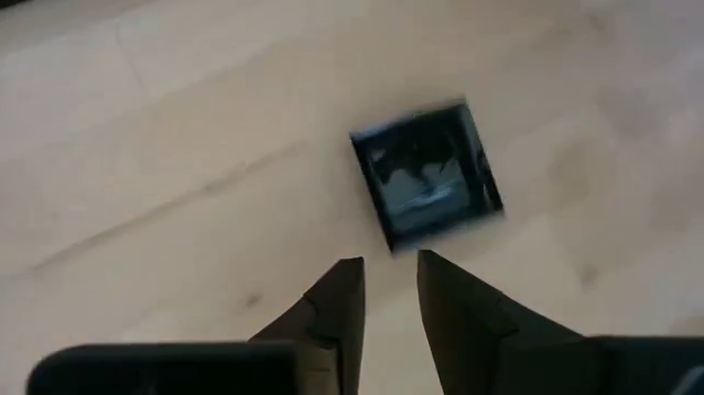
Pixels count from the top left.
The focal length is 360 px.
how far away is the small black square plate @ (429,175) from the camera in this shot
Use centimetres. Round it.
About 18 cm from the camera.
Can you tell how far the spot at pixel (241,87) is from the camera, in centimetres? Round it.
Its depth is about 18 cm.
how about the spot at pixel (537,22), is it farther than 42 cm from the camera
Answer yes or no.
no
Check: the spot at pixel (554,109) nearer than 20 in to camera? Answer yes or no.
yes
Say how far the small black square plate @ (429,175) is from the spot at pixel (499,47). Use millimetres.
About 89 mm, straight-line.
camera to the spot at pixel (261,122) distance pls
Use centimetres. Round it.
It's about 18 cm away.
